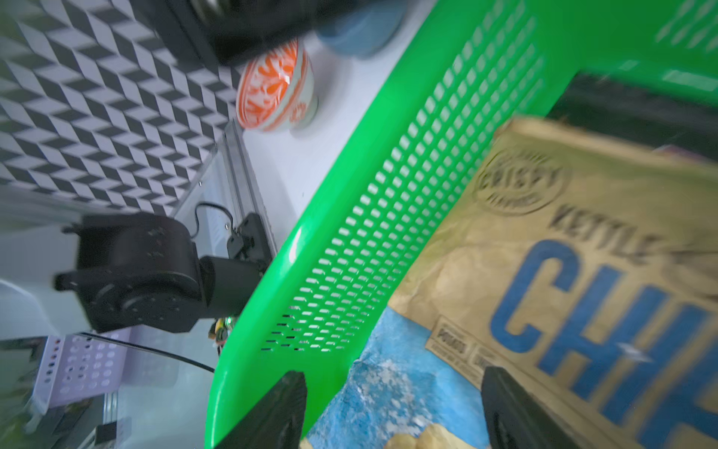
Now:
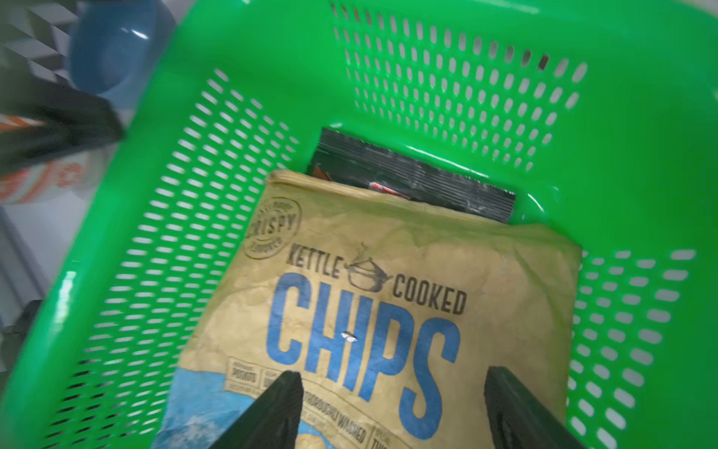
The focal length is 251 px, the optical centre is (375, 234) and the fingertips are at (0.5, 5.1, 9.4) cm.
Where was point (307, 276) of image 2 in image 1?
[578, 250]
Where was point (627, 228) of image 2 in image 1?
out of view
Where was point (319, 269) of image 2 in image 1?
[607, 247]
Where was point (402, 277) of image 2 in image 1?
out of view
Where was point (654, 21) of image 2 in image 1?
out of view
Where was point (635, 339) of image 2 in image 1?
out of view
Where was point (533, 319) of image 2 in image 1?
out of view
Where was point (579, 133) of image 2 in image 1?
out of view
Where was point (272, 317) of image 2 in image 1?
[512, 289]
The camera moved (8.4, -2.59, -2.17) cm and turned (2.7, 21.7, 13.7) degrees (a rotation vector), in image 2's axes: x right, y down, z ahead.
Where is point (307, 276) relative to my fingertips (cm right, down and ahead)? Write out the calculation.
Match in image 1: (578, 250)
Lens distortion: small
Without the rotation = (578, 250) rotated by (-2.7, -21.7, -13.7) degrees = (453, 228)
Parallax in x = 453 − 307 = 146 px
Pixels from centre = 453 − 375 = 78 px
Depth = (focal length × move right − pixels from centre × move ahead) / parallax = (251 × 8.4 − 78 × (-2.17)) / 146 = (2108.4 − (-169.26)) / 146 = 2277.66 / 146 = 15.6 cm
Right of the camera ≈ -4.3 cm
Down from the camera ≈ 2.4 cm
Offset = (right, down, depth) − fingertips = (-4.3, 2.4, 15.6) − (0.5, 5.1, 9.4) = (-4.8, -2.7, 6.2) cm
Between the fingers? no
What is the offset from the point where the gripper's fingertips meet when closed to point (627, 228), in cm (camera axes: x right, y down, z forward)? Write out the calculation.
Match in image 1: out of view, so can't triangulate
Depth by eye ≈ 12.9 cm
Right of the camera = (x − centre x) × depth / focal length = (627 − 375) × 12.9 / 251 = 13.0 cm
Down from the camera = (y − centre y) × depth / focal length = (228 − 234) × 12.9 / 251 = -0.3 cm
Offset = (right, down, depth) − fingertips = (13.0, -0.3, 12.9) − (0.5, 5.1, 9.4) = (12.5, -5.4, 3.5) cm
Between the fingers? no
